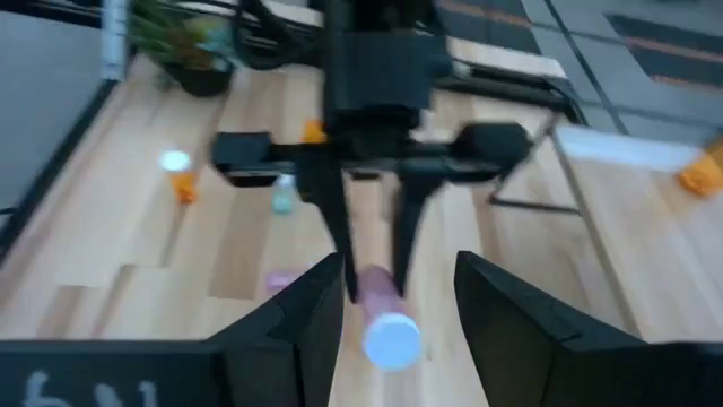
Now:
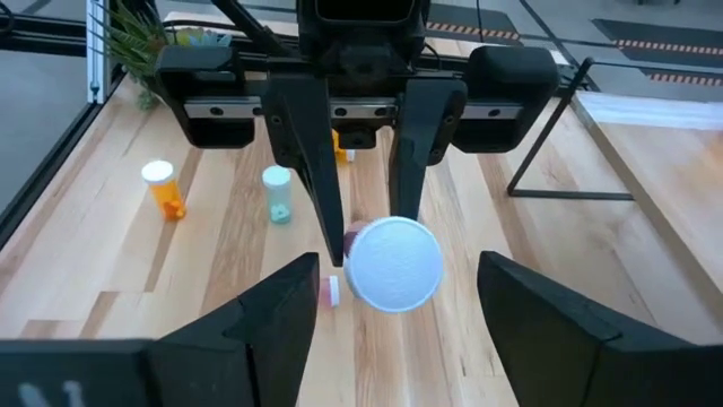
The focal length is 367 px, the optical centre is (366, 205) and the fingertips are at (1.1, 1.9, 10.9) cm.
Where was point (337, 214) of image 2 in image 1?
[348, 252]
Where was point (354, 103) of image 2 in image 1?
[364, 166]
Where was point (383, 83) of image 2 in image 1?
[388, 153]
